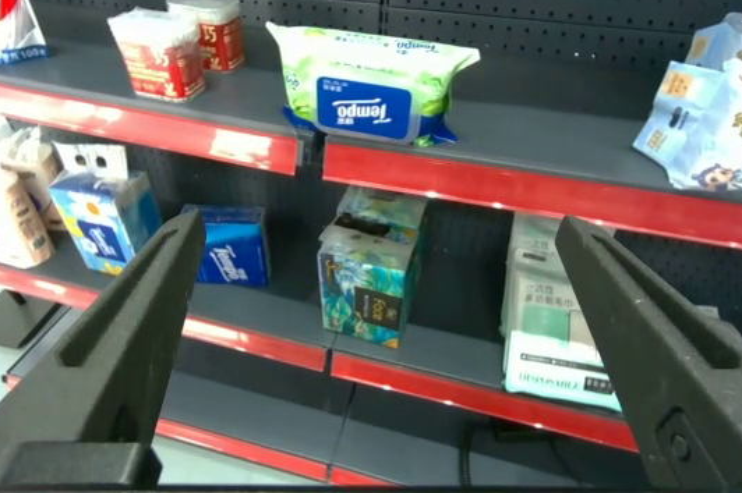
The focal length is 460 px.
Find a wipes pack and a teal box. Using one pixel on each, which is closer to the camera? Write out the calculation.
Wipes pack: pixel (367, 81), depth ≈ 43.7 cm
Teal box: pixel (106, 206), depth ≈ 75.4 cm
Compare the depths: 43.7 < 75.4
Closer: wipes pack
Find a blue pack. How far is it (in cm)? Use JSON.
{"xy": [236, 249], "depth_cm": 80.1}
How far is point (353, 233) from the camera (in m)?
0.664
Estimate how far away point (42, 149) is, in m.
0.830
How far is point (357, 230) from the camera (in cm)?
67.7
